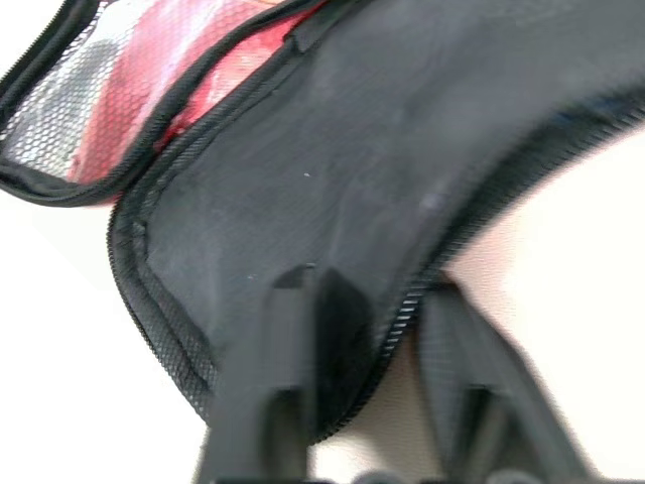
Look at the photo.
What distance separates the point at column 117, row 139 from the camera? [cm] roughly 13.7 centimeters
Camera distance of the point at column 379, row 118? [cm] roughly 11.0 centimeters
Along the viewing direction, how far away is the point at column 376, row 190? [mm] roughly 101 millimeters
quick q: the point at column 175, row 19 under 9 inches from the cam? yes
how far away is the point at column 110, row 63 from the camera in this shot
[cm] roughly 14.5 centimeters
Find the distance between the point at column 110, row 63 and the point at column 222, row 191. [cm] roughly 7.4 centimeters
